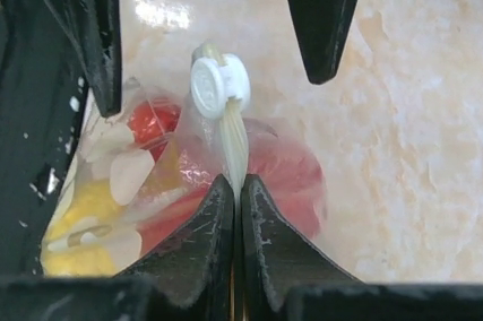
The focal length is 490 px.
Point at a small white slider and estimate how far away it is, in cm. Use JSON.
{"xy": [218, 81], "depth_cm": 11.9}
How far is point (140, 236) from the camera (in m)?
0.197
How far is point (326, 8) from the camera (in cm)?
19.3
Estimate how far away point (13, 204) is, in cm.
35.7
